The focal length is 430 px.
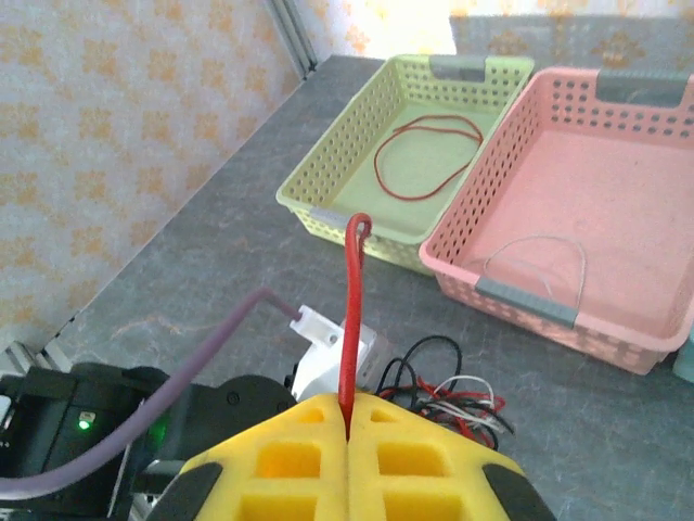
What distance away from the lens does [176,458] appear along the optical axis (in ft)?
0.606

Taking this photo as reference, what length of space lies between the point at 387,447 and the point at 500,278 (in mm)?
400

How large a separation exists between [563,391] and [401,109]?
458mm

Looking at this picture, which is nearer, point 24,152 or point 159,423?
point 159,423

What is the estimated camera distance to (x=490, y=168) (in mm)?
462

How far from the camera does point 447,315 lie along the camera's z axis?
1.447 ft

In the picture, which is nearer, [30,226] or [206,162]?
[30,226]

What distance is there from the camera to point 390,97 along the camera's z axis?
0.624 metres

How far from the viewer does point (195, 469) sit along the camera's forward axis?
0.062m

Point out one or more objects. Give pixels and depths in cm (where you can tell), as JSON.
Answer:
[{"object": "thin pale strand", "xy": [539, 236]}, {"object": "pink basket", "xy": [607, 338], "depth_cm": 30.3}, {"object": "single red cable", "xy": [349, 315]}]

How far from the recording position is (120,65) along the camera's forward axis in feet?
2.097

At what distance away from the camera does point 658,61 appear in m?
0.511

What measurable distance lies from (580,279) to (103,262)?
71.5 centimetres

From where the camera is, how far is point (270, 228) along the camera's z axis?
0.607 meters

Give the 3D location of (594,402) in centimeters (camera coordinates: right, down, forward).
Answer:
(20.4, 12.2, 35.2)

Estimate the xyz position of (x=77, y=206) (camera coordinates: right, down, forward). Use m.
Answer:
(-0.429, -0.079, 0.658)

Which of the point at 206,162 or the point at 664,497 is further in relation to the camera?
the point at 206,162

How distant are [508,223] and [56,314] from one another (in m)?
0.705
